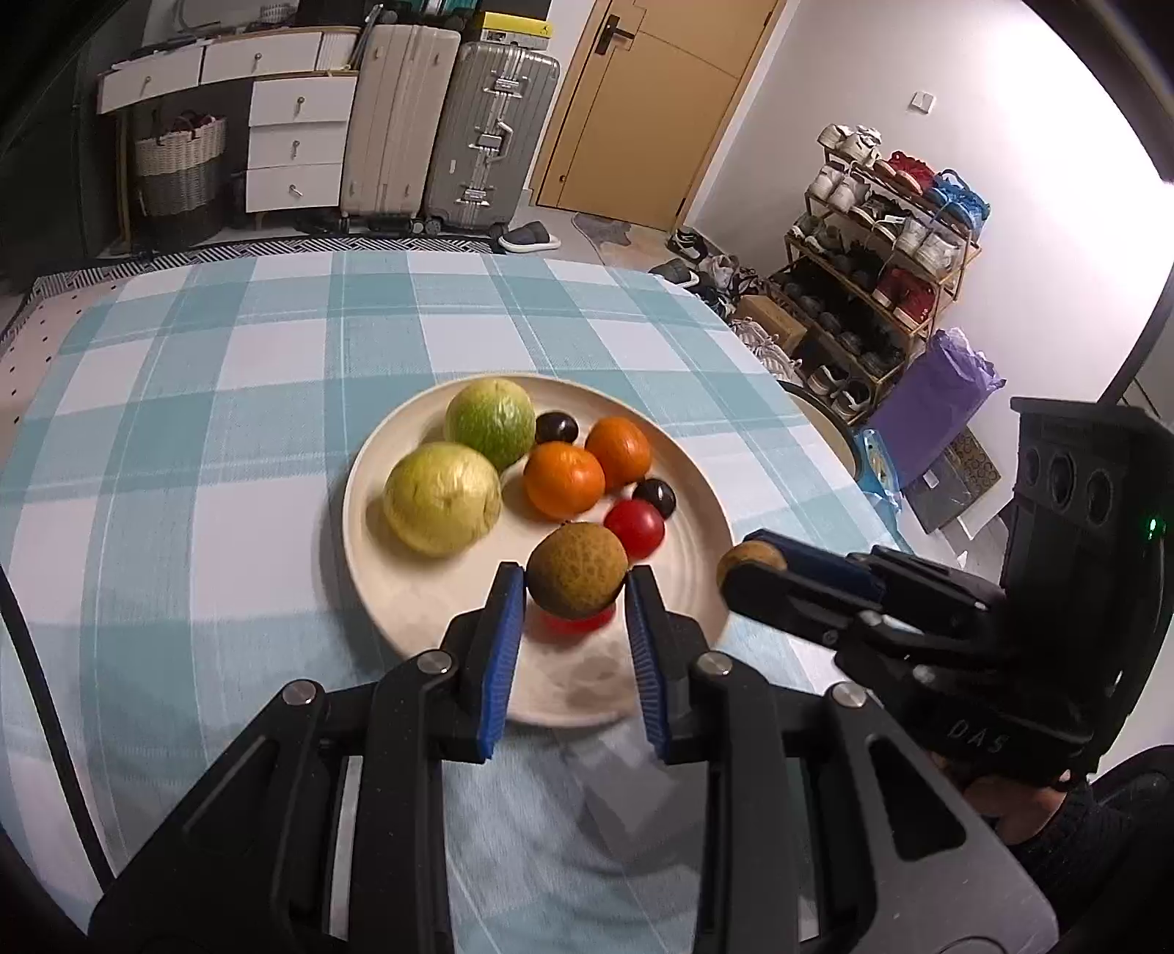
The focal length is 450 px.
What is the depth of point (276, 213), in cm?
133.6
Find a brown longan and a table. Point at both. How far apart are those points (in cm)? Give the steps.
Brown longan: at (577, 567), depth ≈ 12.2 cm
Table: at (219, 382), depth ≈ 25.2 cm
Gap in the image plane ≈ 27.7 cm
Depth gap = 25.2 - 12.2 = 13.0 cm
Total distance = √(gap in the image plane² + depth gap²) = √(27.7² + 13.0²) = 30.6 cm
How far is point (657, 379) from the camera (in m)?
0.425
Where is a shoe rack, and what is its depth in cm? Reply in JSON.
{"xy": [872, 249], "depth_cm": 146.6}
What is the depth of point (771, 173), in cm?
200.4
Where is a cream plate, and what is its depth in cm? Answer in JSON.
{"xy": [412, 587], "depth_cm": 21.6}
